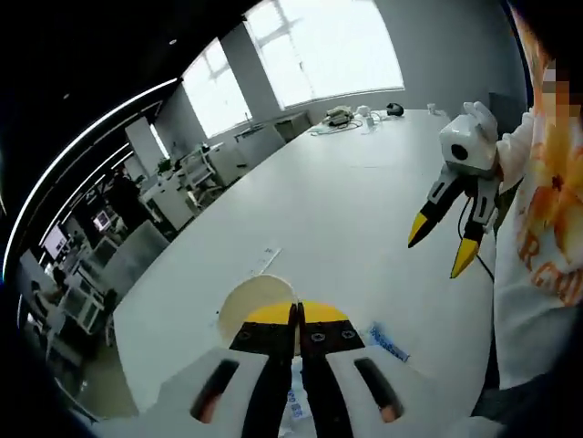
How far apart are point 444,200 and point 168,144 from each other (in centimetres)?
700.7

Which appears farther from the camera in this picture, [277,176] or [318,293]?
[277,176]

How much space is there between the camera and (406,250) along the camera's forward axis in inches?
15.02

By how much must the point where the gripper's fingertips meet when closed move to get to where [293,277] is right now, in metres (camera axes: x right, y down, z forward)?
(-0.005, 0.092, 0.313)

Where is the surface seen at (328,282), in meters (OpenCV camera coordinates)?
(0.068, 0.141, 0.397)

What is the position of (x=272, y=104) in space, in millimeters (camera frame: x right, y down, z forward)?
(-359, -1680, 2522)

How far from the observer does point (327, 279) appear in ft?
1.32

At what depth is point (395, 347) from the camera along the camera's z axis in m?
0.21

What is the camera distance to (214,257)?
0.60 meters

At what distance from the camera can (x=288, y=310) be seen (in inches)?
3.84

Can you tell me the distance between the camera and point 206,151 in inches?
117.75

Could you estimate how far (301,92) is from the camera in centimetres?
221.5

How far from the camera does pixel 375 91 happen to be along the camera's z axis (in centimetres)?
169.1

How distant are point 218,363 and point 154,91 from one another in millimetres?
5535

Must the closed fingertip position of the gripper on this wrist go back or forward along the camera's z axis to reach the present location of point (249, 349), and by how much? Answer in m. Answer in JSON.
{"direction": "back", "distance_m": 0.061}

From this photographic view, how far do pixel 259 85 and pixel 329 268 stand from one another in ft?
9.64

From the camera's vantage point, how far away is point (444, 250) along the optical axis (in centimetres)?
33.5

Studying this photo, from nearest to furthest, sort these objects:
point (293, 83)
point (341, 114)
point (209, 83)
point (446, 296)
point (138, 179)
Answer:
point (446, 296), point (341, 114), point (293, 83), point (209, 83), point (138, 179)

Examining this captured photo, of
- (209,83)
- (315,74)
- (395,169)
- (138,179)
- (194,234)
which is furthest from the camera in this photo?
(138,179)

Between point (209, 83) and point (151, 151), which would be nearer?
point (209, 83)

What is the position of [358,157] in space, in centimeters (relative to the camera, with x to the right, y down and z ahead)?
(27.9, -26.9, 81.2)

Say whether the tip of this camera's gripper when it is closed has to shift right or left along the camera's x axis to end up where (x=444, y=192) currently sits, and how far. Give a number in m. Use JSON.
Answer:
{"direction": "right", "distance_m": 0.200}

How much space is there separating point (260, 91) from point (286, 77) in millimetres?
528

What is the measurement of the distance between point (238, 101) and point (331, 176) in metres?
3.00

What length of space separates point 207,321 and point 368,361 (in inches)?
18.97

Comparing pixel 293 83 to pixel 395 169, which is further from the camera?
pixel 293 83

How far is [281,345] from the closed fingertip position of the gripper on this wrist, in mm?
56
